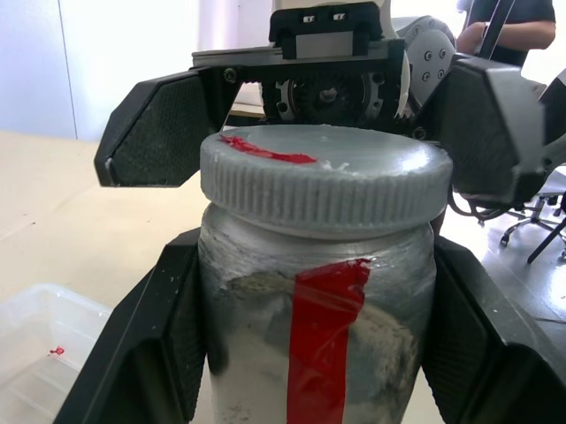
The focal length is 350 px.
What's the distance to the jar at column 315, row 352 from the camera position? 6.4 cm.
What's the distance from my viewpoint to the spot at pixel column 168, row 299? 6.4 cm.
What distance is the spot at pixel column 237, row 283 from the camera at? 6.5 cm.
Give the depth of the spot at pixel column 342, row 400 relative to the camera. 6.8 cm.
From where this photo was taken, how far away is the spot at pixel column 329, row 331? 6.3 cm.
